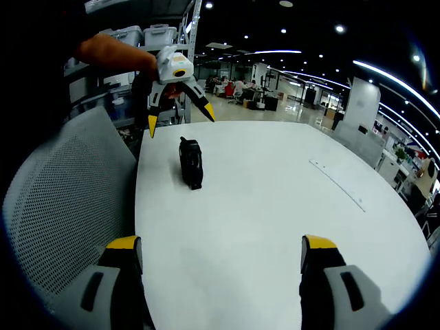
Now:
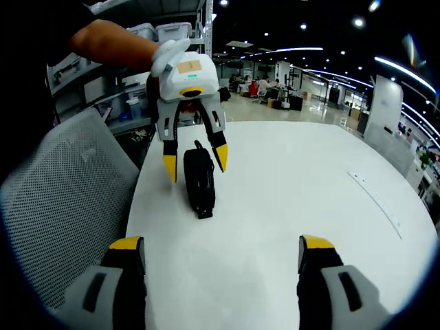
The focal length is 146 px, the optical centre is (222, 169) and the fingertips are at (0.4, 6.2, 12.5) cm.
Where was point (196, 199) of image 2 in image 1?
[190, 175]
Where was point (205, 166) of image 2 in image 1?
[196, 151]
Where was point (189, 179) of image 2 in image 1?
[185, 161]
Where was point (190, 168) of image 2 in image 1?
[185, 151]
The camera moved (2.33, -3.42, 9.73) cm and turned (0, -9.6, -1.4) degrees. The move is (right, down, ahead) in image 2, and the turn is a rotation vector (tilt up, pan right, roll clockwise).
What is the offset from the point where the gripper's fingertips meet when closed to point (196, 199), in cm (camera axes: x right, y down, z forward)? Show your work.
In image 1: (190, 175)
Lens distortion: small
With the camera's turn undone = (190, 175) rotated by (0, 9.6, 1.4) degrees = (215, 174)
Shift in y = 174 - 199 = -25 px
Pixels from centre = 174 - 169 = 5 px
Depth = (focal length * move down - pixels from centre * move ahead) / shift = (146 * (-3.42) - 5 * 9.73) / (-25) = (-499.32 - 48.65) / (-25) = -547.97 / (-25) = 21.9 cm
Right of the camera ≈ -4.1 cm
Down from the camera ≈ 4.5 cm
From the fingertips = (right, down, depth) - fingertips = (-4.1, 4.5, 21.9) - (0.4, 6.2, 12.5) = (-4.5, -1.7, 9.4) cm
Is that point where the fingertips would close? no
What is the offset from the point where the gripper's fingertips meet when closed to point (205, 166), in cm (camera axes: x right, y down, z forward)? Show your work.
In image 1: (196, 151)
Lens distortion: small
With the camera's turn undone = (196, 151) rotated by (0, 9.6, 1.4) degrees = (221, 151)
Shift in x = 221 - 205 = 16 px
Pixels from centre = 221 - 222 = -1 px
Depth = (focal length * move right - pixels from centre * move ahead) / shift = (146 * 2.33 - (-1) * 9.73) / 16 = (340.18 - (-9.73)) / 16 = 349.91 / 16 = 21.9 cm
Right of the camera ≈ -2.6 cm
Down from the camera ≈ -0.6 cm
From the fingertips = (right, down, depth) - fingertips = (-2.6, -0.6, 21.9) - (0.4, 6.2, 12.5) = (-3.0, -6.8, 9.4) cm
Is that point where the fingertips would close? no
